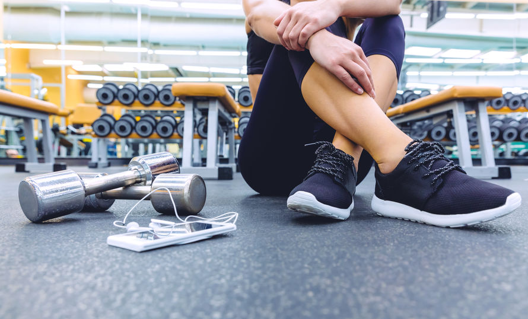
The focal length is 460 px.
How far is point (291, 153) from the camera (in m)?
0.985
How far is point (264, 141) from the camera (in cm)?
95.8
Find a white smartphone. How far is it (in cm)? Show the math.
Pixel: (171, 239)
Endpoints: (106, 242), (235, 226)
Apparent size = sqrt((235 - 106)^2 + (242 - 226)^2) = 130 px
Actual size: about 16.8 cm
Distance = focal length * actual size / apparent size = 460 * 16.8 / 130 = 59.4 cm
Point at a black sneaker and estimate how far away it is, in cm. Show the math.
Pixel: (438, 191)
Endpoints: (375, 179), (519, 205)
Apparent size = sqrt((519 - 375)^2 + (205 - 179)^2) = 146 px
Actual size: about 21.2 cm
Distance = focal length * actual size / apparent size = 460 * 21.2 / 146 = 66.8 cm
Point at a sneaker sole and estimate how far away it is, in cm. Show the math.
Pixel: (443, 219)
Endpoints: (377, 213), (520, 204)
Apparent size = sqrt((520 - 377)^2 + (213 - 204)^2) = 143 px
Actual size: about 20.8 cm
Distance = focal length * actual size / apparent size = 460 * 20.8 / 143 = 66.9 cm
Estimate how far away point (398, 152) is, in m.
0.695
